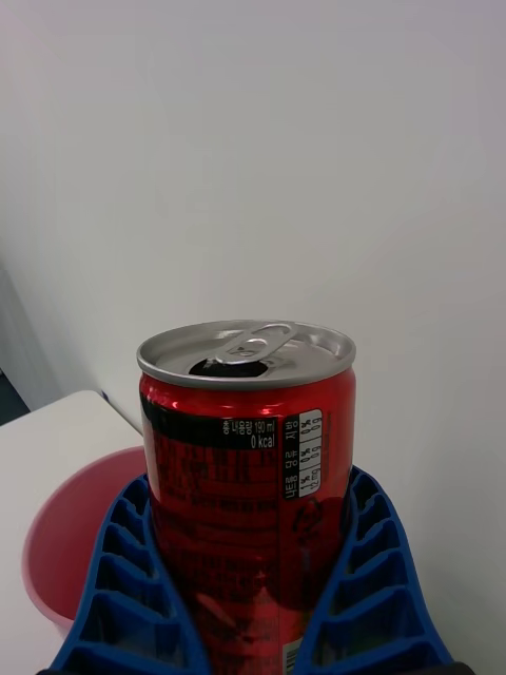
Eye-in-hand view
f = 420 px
**Question:** What is the depth value of the spot at pixel (x=44, y=281)?
**Answer:** Around 0.897 m.

**Question:** Compare the depth of the spot at pixel (x=222, y=103) and the spot at pixel (x=465, y=215). Which is farther?
**Answer:** The spot at pixel (x=222, y=103).

**Question:** Which one is farther, camera-wise: the spot at pixel (x=486, y=537) or the spot at pixel (x=124, y=95)?
**Answer:** The spot at pixel (x=124, y=95).

**Question:** Estimate the camera's range to the spot at pixel (x=446, y=304).
**Answer:** Around 0.260 m.

**Question:** Depth reading at the spot at pixel (x=356, y=91)?
**Answer:** Around 0.251 m.

